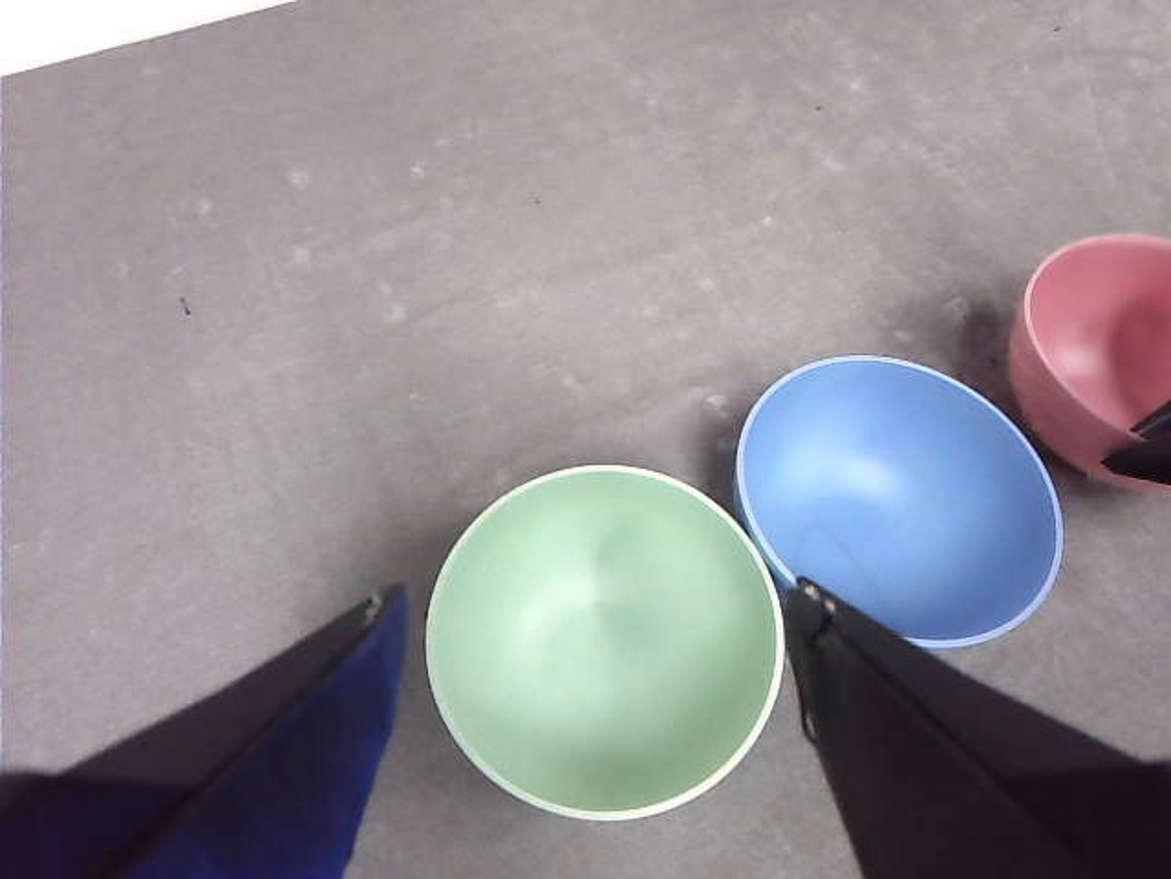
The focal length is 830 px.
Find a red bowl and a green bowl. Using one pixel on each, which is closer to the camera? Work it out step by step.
Red bowl: pixel (1091, 334), depth ≈ 50.6 cm
Green bowl: pixel (608, 641), depth ≈ 41.8 cm
Comparison: 41.8 < 50.6
Answer: green bowl
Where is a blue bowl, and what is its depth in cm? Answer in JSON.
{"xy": [891, 489], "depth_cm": 45.4}
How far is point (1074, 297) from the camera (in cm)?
49.4
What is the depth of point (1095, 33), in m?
0.683
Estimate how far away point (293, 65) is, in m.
0.655
